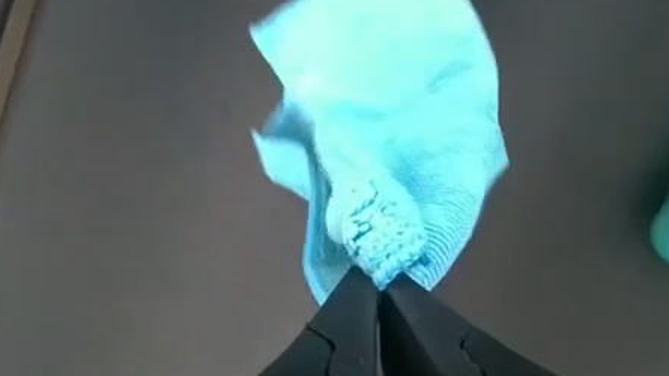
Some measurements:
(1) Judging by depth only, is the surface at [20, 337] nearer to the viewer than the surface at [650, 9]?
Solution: No
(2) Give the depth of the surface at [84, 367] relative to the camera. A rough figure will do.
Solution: 35 centimetres from the camera.
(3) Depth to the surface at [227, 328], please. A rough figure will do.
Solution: 33 centimetres, roughly.
